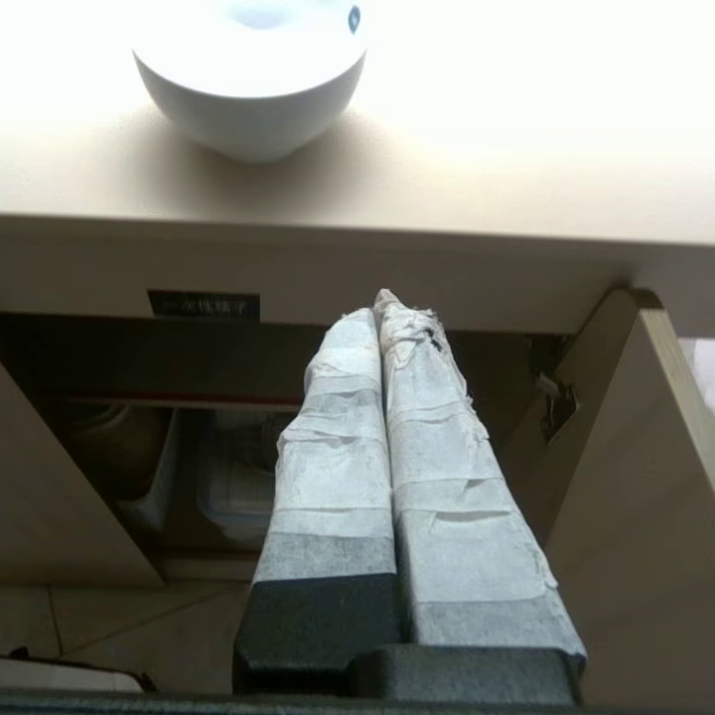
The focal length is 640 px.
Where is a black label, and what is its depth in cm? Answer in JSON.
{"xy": [203, 304], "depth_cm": 40.4}
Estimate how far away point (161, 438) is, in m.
0.965
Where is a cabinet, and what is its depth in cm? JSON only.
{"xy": [125, 426], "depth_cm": 87.3}
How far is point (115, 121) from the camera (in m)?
0.345
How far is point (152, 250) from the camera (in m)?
0.352
